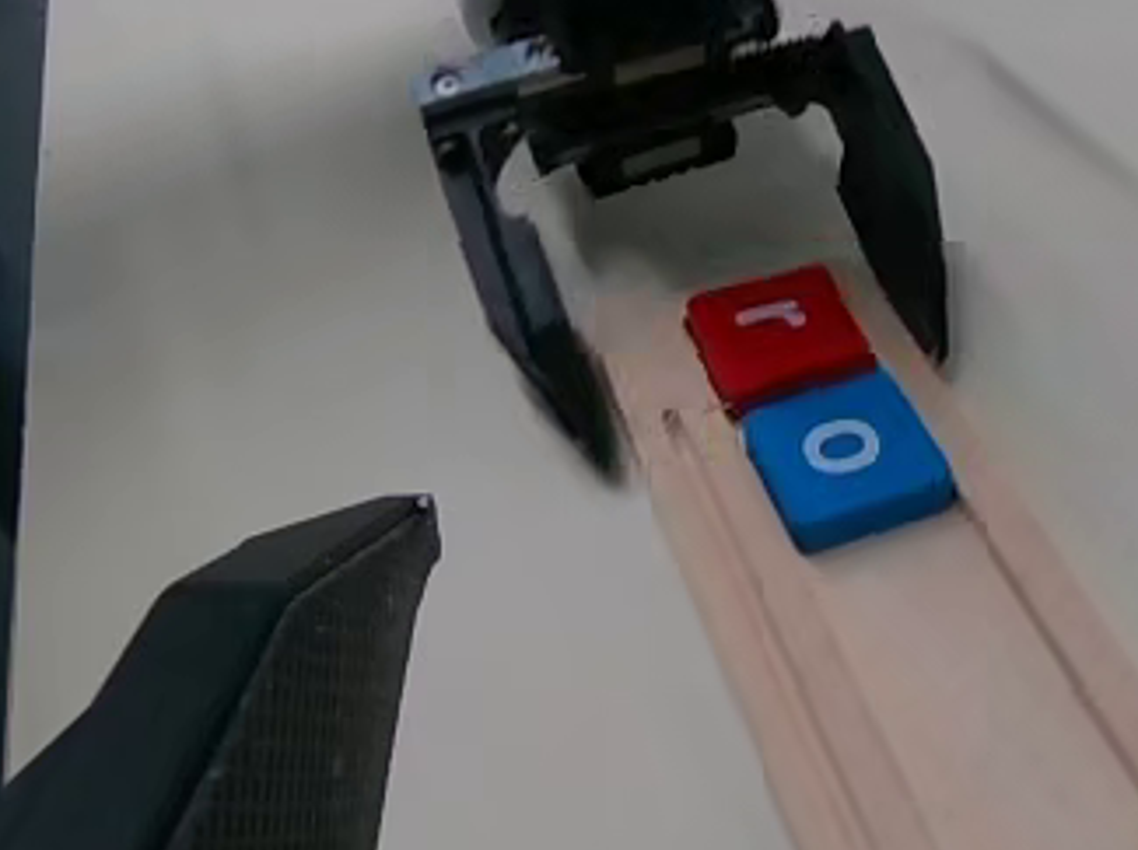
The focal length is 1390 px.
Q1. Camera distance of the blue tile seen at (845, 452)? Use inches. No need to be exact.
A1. 10 inches.

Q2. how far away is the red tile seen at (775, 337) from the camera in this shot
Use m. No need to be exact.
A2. 0.28 metres.

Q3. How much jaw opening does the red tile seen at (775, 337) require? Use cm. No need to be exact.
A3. 3 centimetres.

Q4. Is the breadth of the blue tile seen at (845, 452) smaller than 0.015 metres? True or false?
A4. False.

